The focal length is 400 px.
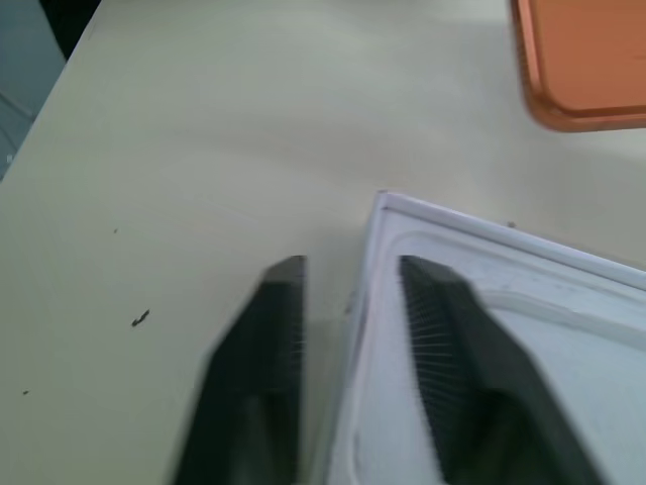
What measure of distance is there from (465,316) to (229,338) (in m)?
0.042

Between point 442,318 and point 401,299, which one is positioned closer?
point 442,318

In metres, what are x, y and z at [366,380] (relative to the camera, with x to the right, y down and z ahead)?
(0.012, 0.034, 0.097)

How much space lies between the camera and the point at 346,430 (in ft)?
0.299

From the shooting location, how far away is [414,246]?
0.124 metres

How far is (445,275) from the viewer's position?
83 mm

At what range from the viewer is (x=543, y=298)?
0.126 meters

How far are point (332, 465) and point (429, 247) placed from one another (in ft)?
0.224

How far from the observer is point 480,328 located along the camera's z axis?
0.068 m

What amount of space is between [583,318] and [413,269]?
0.075 metres

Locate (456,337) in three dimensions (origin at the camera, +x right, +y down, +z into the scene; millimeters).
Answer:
(23, 16, 66)

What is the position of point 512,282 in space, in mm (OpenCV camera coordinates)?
(61, 13, 126)

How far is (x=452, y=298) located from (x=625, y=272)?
0.101 metres

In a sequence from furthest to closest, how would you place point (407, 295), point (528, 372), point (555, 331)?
point (555, 331), point (407, 295), point (528, 372)

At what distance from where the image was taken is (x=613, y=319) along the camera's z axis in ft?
0.419

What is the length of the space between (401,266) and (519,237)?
0.190 feet

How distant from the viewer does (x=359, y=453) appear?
0.090 metres

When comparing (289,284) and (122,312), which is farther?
(122,312)

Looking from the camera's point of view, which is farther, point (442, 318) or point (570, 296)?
point (570, 296)

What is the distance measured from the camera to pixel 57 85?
15.4cm

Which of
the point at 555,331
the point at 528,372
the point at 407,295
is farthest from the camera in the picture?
the point at 555,331

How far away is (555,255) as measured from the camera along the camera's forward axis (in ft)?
0.423

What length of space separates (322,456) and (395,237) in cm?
6.5
